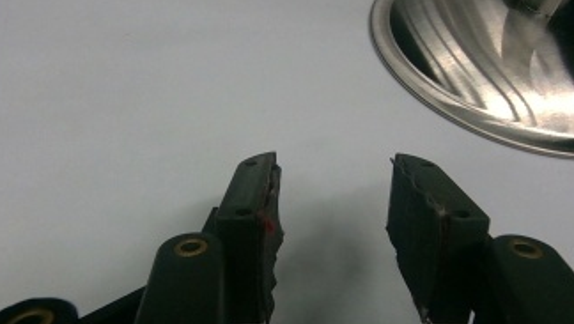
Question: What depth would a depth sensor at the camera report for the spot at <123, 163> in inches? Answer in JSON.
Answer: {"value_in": 5.4}

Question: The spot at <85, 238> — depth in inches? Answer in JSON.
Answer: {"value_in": 4.7}

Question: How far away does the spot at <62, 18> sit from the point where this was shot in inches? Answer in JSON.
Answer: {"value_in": 7.4}

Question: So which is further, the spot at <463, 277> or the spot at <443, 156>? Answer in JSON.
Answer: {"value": "spot at <443, 156>"}

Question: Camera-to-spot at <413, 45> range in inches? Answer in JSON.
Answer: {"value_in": 6.9}

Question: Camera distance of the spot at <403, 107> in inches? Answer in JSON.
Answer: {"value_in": 6.2}

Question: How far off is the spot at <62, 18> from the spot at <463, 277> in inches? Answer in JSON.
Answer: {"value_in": 8.1}

